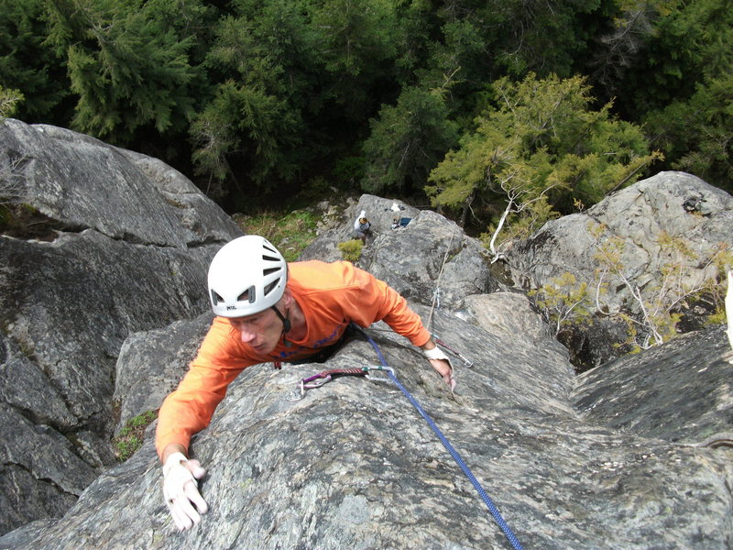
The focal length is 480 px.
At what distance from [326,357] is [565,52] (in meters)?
24.6

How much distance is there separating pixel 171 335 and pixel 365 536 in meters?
7.01

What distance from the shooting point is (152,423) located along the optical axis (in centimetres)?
661

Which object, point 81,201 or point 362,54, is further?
point 362,54

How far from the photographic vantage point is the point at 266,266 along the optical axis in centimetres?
260

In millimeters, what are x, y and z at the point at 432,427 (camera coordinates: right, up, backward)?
(321, -748, -2340)

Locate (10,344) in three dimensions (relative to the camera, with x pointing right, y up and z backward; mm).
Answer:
(-5284, -1027, -7086)

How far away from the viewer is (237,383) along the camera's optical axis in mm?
3439

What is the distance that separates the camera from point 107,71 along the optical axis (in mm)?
17391

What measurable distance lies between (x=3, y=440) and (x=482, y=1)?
79.7 ft

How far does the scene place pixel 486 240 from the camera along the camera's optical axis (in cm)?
1673

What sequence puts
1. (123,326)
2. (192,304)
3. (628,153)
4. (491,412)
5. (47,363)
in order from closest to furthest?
(491,412)
(47,363)
(123,326)
(192,304)
(628,153)

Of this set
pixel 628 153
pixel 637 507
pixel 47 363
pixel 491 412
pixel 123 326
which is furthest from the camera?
pixel 628 153

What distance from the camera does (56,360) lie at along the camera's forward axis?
7.39 meters

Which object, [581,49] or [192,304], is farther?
[581,49]

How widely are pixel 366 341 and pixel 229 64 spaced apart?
2048cm

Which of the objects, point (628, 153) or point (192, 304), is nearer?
point (192, 304)

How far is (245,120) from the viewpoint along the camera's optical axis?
66.7 ft

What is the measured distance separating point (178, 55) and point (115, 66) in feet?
10.3

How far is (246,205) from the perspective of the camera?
78.0 ft

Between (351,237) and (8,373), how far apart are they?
11692mm

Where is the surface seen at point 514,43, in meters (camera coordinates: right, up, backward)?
(6.80, 10.63, -21.94)

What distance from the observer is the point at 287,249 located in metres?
20.5
